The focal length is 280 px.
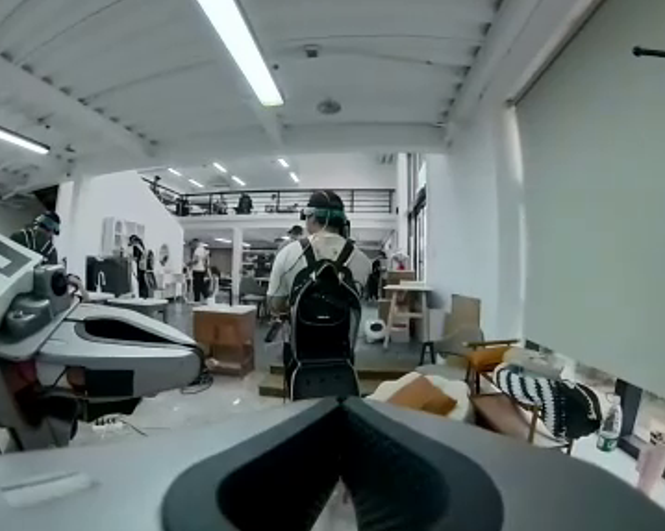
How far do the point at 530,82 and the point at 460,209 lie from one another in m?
1.446

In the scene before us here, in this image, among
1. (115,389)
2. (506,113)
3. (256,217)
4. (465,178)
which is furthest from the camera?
(256,217)

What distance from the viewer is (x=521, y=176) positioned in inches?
74.07

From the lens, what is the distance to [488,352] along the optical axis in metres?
1.488

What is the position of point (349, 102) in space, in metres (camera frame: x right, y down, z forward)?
(0.168, -1.755, 2.780)

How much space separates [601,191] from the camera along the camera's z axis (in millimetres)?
1071

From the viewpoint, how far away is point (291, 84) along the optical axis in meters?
2.456

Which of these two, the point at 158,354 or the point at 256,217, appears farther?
the point at 256,217

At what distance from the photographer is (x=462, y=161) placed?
8.833 ft

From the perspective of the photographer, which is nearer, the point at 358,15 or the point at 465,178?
the point at 358,15

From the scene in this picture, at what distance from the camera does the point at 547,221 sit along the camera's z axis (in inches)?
62.06

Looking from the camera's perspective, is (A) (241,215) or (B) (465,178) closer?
(B) (465,178)

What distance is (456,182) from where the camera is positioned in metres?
2.895

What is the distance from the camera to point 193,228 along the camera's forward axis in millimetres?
5289

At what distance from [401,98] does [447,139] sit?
0.810 m

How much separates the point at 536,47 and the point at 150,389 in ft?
7.574

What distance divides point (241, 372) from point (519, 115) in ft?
12.470

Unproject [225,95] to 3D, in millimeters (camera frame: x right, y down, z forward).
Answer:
(-1137, -1788, 2613)

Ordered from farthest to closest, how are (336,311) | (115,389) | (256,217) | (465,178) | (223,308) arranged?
(256,217) → (223,308) → (465,178) → (336,311) → (115,389)

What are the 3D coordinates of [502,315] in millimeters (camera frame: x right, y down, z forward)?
(1299, 381, 1918)

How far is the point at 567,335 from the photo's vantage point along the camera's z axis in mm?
1331

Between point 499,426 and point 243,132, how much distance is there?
402.1 cm

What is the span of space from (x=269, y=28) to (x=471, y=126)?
6.504 ft
